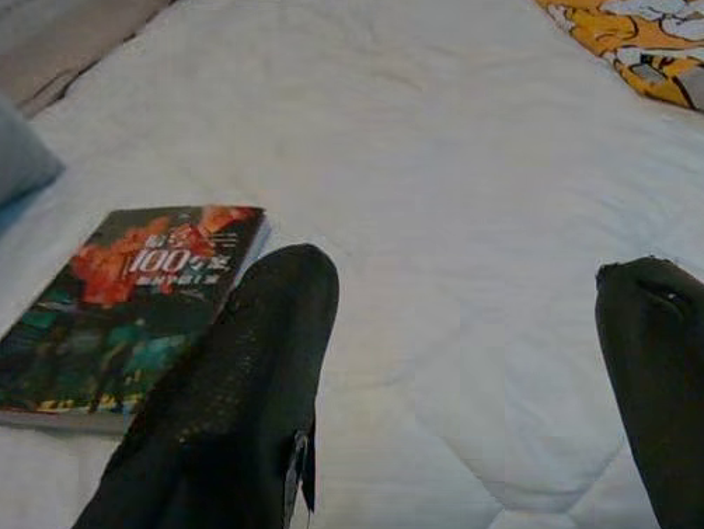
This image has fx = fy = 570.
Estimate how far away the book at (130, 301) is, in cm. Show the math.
Real size ≈ 20.4 cm
Endpoints: (34, 413), (213, 205)
Apparent size = √((213 − 34)² + (413 − 205)²) = 274 px
Distance from the camera = focal length × real size ÷ apparent size = 570 × 20.4 ÷ 274 = 42.4 cm
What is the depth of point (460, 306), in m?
0.389
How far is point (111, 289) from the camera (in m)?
0.409
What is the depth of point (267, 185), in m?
0.523
